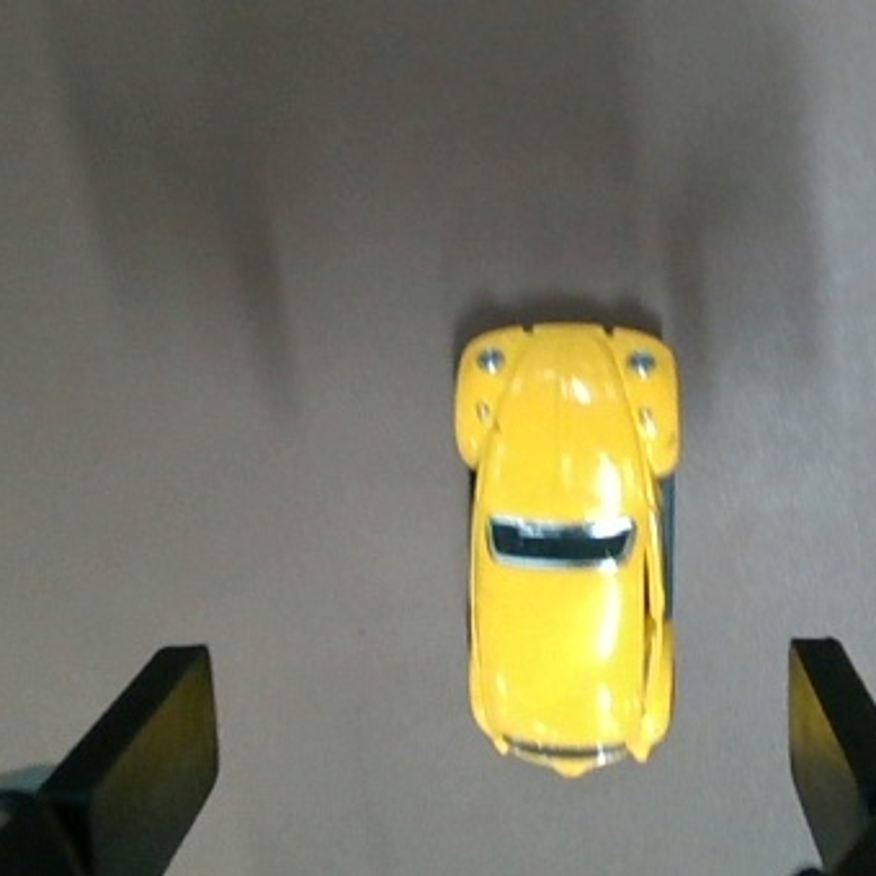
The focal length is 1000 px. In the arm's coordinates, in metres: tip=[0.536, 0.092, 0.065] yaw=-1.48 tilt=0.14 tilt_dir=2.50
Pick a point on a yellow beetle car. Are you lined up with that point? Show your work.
Yellow beetle car: at (568, 405)
Where the gripper would land: (526, 574)
Error right in the picture ≈ 0.008 m
Error up in the picture ≈ 0.030 m
Picture right, in the arm's axes = (cos(yaw), sin(yaw)) = (cos(-1.48), sin(-1.48)) = (0.091, -0.996)
Picture up, in the arm's axes = (-sin(yaw), cos(yaw)) = (0.996, 0.091)
Move = error right * picture right + error up * picture up = 0.008 * (0.091, -0.996) + 0.030 * (0.996, 0.091) = (0.031, -0.005) m
Goal = tip + move = (0.536, 0.092) + (0.031, -0.005) = (0.567, 0.087) m
Distance to move = sqrt(0.031^2 + (-0.005)^2) = 0.031 m
Lined up (within 0.02 m)? 0.031 >= 0.02, so no
